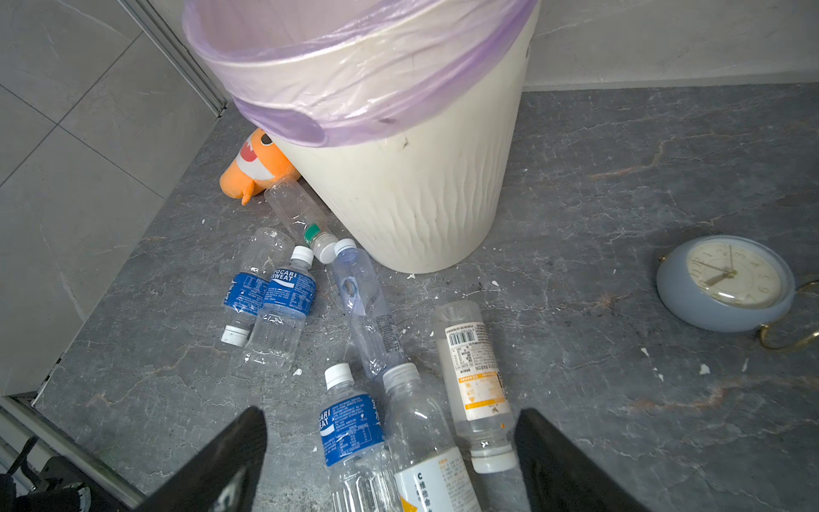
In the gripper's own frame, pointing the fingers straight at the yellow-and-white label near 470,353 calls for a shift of 0.08 m to the right and 0.13 m down.
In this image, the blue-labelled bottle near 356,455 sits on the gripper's left.
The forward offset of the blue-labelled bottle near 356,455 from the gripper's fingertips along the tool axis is 0.10 m.
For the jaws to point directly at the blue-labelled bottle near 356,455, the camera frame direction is down.
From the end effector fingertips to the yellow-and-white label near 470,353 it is 0.22 m.
